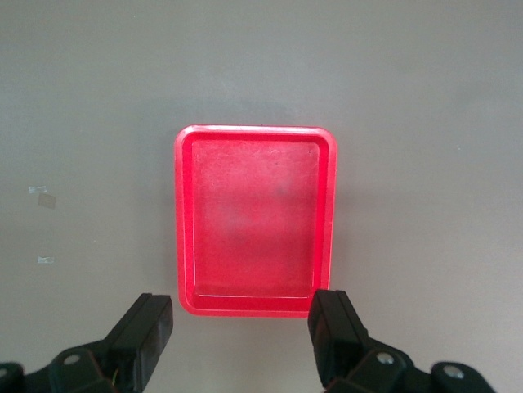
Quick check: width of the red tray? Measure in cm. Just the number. 26.3
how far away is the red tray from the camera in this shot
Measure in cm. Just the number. 55.2
